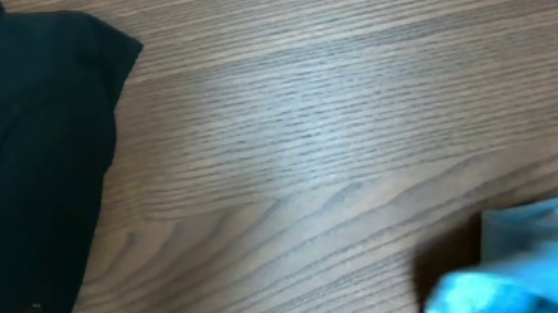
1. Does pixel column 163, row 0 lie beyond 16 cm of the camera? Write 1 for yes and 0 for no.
1
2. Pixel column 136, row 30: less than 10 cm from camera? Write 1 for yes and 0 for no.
0
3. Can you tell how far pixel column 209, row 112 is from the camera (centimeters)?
That's 30.1 cm.
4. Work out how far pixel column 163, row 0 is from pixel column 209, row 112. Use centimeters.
approx 7.4 cm
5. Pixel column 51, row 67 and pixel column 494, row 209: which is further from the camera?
Pixel column 494, row 209, I'd say.
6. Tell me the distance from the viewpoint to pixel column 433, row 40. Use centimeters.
Maybe 31.6 cm.
